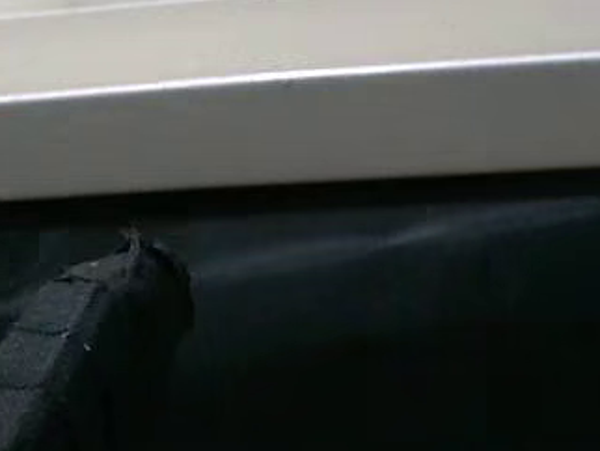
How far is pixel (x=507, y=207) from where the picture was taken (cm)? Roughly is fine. It's roughly 16 cm from the lens.
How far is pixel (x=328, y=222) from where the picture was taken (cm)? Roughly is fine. It's roughly 17 cm from the lens.
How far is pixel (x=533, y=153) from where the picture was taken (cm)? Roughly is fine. It's roughly 16 cm from the lens.
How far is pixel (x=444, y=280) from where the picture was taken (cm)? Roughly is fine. It's roughly 16 cm from the lens.
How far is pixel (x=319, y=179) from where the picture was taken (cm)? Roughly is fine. It's roughly 18 cm from the lens.
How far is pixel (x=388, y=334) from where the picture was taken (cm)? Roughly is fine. It's roughly 17 cm from the lens.
